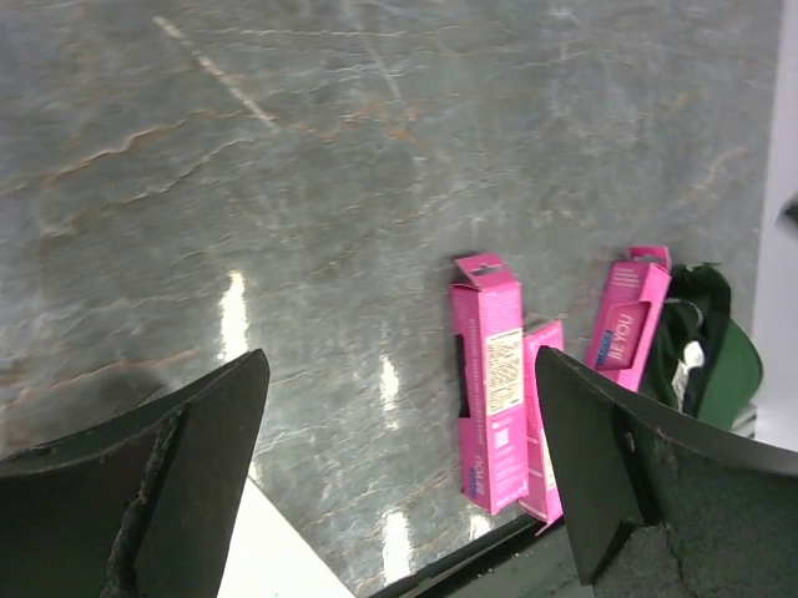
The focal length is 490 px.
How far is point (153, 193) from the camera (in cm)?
21.7
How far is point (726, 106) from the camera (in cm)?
55.8
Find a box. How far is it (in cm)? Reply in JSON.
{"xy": [483, 292], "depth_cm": 30.5}
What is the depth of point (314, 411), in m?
0.279
